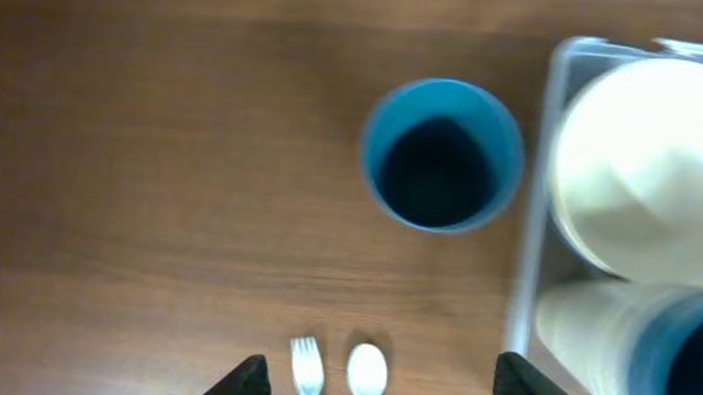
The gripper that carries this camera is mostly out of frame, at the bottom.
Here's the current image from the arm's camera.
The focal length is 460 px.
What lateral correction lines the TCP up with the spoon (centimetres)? left 2.0 centimeters
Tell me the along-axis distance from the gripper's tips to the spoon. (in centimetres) 24.3 centimeters
